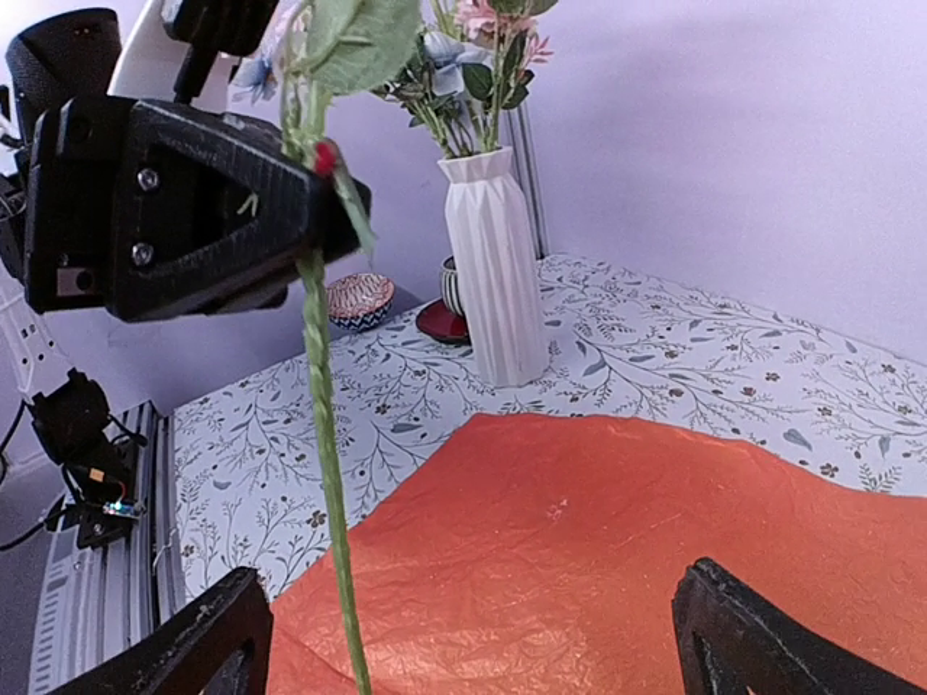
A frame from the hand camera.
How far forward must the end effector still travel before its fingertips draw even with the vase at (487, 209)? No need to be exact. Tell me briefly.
Still 38 centimetres.
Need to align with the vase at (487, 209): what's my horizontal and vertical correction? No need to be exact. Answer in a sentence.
The move is 2 centimetres right and 1 centimetre up.
